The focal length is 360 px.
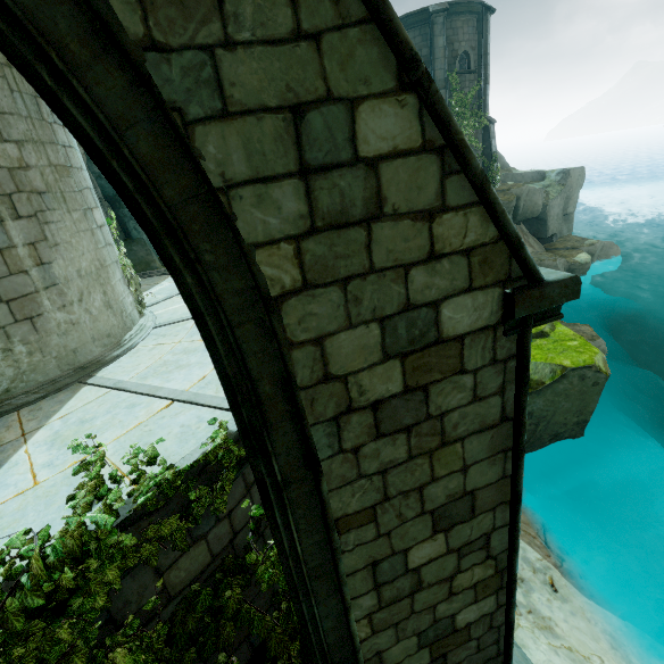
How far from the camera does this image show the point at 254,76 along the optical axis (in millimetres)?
1604

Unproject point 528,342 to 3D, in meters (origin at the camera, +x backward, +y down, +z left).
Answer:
(-2.65, 0.07, -1.41)

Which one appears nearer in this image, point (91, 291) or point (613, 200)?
point (91, 291)

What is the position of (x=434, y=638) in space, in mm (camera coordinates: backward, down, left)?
(-3746, 3043, -1019)

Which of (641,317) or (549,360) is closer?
(549,360)

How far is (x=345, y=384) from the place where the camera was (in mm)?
2339

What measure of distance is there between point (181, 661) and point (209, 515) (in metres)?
1.28

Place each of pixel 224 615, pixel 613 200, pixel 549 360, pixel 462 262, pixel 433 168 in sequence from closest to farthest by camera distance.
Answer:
pixel 433 168, pixel 462 262, pixel 224 615, pixel 549 360, pixel 613 200

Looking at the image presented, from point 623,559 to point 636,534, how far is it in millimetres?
1090

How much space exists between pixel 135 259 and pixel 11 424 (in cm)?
1086

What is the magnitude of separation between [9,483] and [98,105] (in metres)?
4.75

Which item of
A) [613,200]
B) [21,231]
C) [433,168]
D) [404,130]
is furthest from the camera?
[613,200]

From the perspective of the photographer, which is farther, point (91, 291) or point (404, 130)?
point (91, 291)

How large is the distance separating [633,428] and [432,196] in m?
14.4

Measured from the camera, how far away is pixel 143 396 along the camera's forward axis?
5.63 meters

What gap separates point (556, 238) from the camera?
2479 centimetres

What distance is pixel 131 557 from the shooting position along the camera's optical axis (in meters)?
3.25

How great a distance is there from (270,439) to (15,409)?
584 cm

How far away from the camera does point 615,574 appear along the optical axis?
7573 mm

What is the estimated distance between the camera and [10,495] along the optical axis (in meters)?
4.04

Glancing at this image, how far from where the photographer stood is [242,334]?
2.07 m

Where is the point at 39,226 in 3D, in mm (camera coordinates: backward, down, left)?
(-6011, -1791, 4985)

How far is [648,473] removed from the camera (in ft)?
33.7
